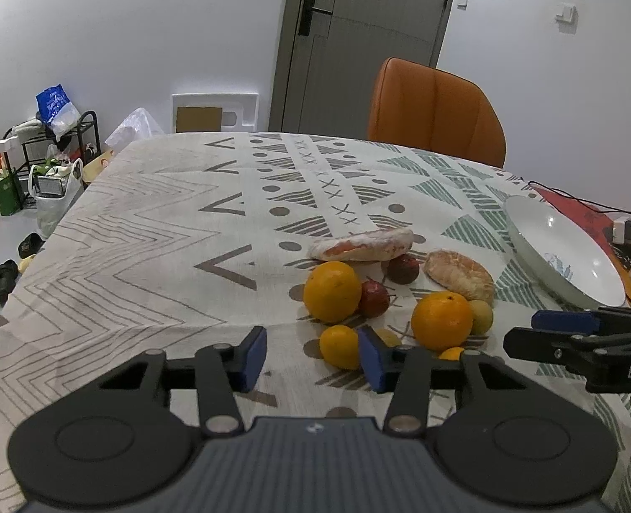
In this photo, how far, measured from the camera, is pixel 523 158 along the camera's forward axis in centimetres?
98.2

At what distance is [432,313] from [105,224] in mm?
275

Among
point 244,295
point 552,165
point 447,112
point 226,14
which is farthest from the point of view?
point 226,14

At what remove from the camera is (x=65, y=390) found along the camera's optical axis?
12.1 cm

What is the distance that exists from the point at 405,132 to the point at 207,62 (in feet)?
3.827

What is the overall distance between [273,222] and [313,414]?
16.6 cm

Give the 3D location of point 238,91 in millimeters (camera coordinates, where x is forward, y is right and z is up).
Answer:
(1413, -395, 855)

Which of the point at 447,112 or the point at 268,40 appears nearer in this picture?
the point at 447,112

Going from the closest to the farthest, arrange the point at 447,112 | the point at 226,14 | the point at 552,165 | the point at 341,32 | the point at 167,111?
the point at 447,112 < the point at 552,165 < the point at 226,14 < the point at 341,32 < the point at 167,111

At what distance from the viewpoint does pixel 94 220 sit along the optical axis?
23.4cm

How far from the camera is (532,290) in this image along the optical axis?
259mm

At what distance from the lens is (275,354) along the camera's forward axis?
6.90 inches

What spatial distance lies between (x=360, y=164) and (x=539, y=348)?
1.054 feet

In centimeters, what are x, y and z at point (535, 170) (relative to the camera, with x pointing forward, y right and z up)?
(93.0, 83.4, 32.8)

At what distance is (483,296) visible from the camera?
234 millimetres

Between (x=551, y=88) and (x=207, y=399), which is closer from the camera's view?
(x=207, y=399)

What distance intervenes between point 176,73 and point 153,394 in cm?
168.1

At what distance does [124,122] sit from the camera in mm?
1204

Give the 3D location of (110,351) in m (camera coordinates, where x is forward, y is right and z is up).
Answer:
(0.149, -0.122, -0.056)

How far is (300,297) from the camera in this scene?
8.37 inches

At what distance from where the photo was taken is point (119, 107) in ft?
4.224

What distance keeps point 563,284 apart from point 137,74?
1.801m

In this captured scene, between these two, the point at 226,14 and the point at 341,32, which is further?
the point at 341,32
